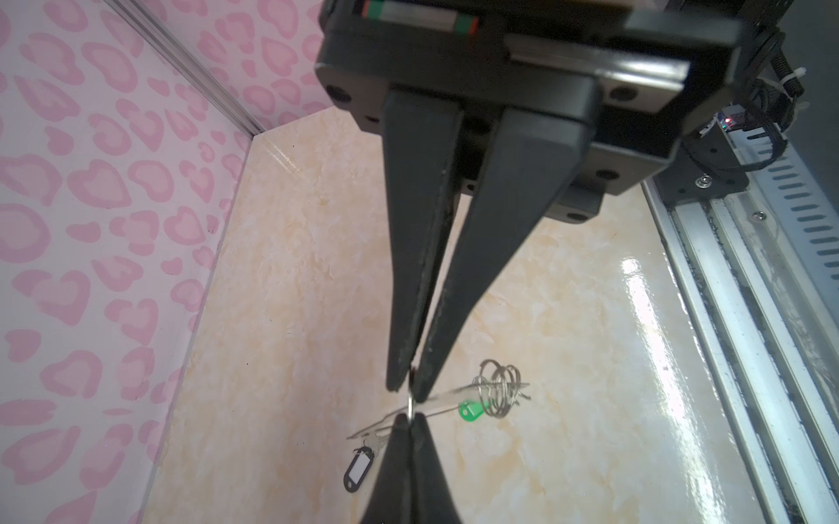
Along the direction of approach, how far does the green tag located at 470,410 lie ahead of the tips, in cm? A rough figure will do.

16 cm

Could you work out how far sideways the hand must move to line up with the green tag located at 470,410, in cm? A rough figure will do.

Right: 7 cm

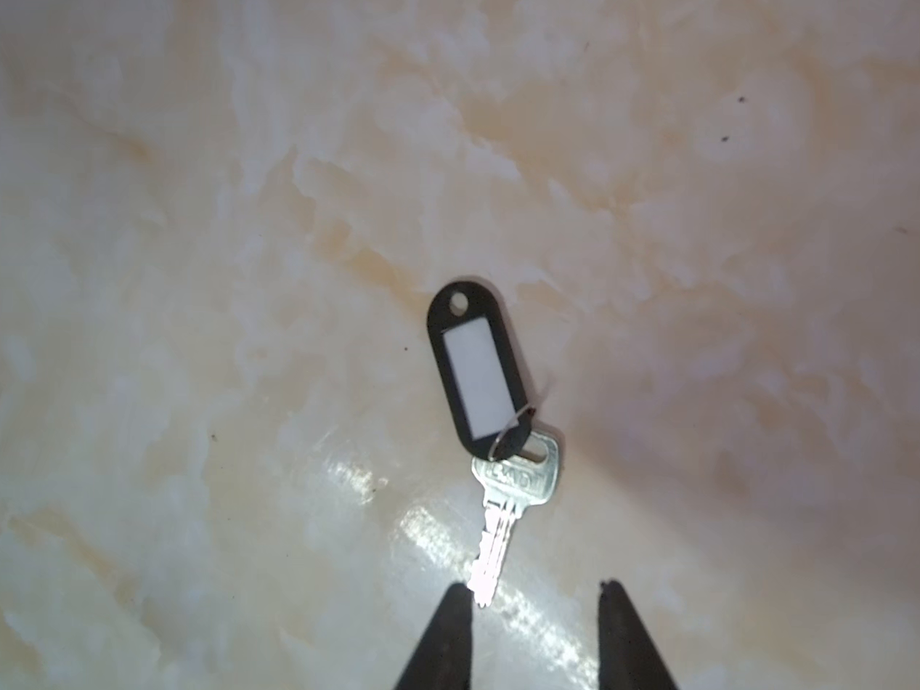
Along the direction of approach, how far does the metal key lie ahead of the tips, in cm? A rough figure will do.

4 cm

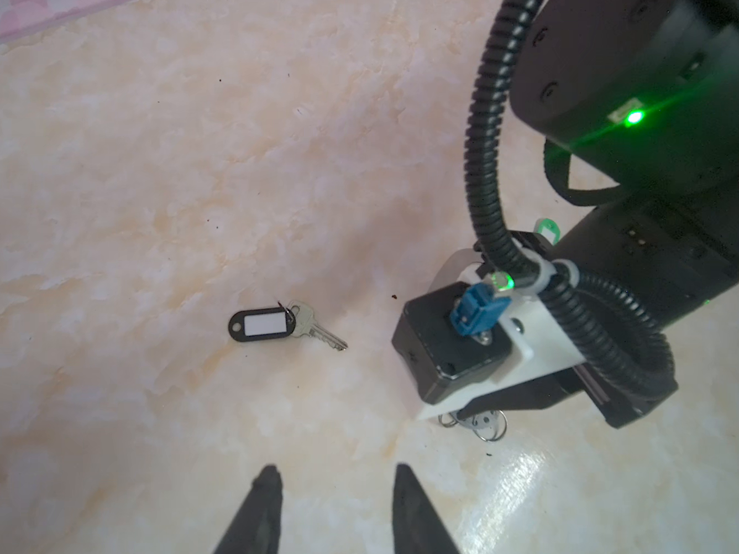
Along the direction of approach, how far does the black oblong tag lie ahead of the tips, in cm? A rough figure will do.

17 cm

